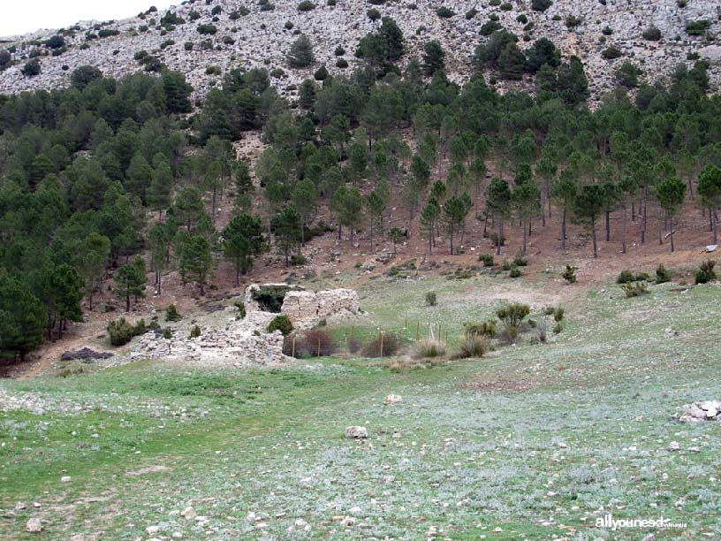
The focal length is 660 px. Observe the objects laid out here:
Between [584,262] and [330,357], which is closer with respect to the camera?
[330,357]

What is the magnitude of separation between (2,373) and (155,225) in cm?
3040

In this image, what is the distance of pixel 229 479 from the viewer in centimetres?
1223

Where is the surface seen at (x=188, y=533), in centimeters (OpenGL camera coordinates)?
(-237, -362, -912)

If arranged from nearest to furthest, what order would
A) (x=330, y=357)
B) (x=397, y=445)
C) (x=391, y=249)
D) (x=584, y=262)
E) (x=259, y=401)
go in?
(x=397, y=445) < (x=259, y=401) < (x=330, y=357) < (x=584, y=262) < (x=391, y=249)

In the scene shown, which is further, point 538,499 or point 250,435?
point 250,435

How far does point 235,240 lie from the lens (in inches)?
2608

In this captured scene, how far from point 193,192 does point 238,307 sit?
24326 millimetres

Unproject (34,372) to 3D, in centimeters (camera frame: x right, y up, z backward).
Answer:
(-2157, -676, -4391)

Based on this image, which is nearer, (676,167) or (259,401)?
(259,401)

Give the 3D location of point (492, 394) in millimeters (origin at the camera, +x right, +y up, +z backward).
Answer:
(3896, -3661, -19547)

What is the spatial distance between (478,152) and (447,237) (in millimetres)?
14988

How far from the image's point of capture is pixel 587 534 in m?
7.50

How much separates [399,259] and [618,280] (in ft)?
80.5

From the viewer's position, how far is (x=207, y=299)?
2525 inches

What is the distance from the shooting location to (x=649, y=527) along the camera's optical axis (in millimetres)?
7586

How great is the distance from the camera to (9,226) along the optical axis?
69688mm

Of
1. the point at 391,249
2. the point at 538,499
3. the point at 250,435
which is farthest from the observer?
the point at 391,249

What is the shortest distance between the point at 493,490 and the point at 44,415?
1190 centimetres

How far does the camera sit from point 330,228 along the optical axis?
77938 millimetres

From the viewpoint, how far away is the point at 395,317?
44188mm

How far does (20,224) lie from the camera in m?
69.9

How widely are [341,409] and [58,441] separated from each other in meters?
7.76
